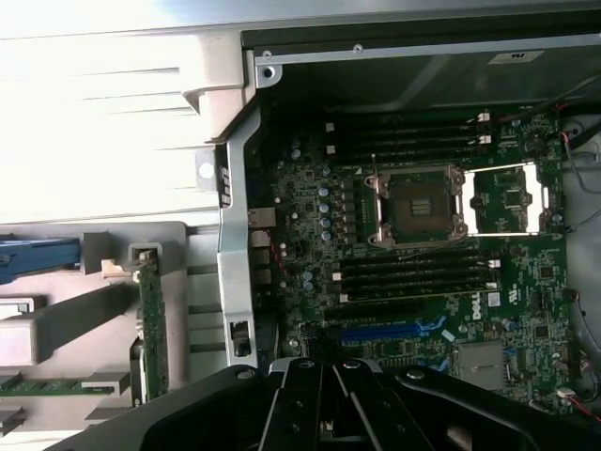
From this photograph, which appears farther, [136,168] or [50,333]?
[136,168]

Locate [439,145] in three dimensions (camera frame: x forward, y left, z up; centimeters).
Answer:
(34.9, -13.2, 8.0)

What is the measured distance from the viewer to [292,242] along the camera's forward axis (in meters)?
0.350

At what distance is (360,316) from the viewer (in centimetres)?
35.2

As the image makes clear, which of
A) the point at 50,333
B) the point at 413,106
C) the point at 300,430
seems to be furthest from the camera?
the point at 413,106

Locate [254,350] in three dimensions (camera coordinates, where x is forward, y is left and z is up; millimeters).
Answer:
(205, 25, -67)

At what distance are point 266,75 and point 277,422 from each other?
0.582ft

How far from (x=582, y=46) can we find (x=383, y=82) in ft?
0.395

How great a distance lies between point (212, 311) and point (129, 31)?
0.292m

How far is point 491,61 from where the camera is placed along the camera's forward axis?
9.72 inches

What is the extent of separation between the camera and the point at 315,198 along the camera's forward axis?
35.0cm

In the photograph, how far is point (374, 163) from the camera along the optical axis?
34.9 centimetres

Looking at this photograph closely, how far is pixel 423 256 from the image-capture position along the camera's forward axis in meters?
0.352

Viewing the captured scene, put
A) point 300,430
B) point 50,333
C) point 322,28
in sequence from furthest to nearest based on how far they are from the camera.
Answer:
point 50,333 > point 322,28 > point 300,430

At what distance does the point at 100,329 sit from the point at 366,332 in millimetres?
263

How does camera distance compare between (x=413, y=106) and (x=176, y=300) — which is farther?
(x=176, y=300)

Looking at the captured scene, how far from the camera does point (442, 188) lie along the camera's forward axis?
35.0 cm

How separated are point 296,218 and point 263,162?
0.061 m

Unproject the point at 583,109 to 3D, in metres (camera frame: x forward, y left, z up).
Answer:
(0.363, -0.283, 0.120)

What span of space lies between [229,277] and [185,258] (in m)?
0.185

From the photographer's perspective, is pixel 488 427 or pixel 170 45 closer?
pixel 488 427

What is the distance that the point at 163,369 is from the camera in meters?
0.336

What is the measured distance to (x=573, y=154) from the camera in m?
0.372
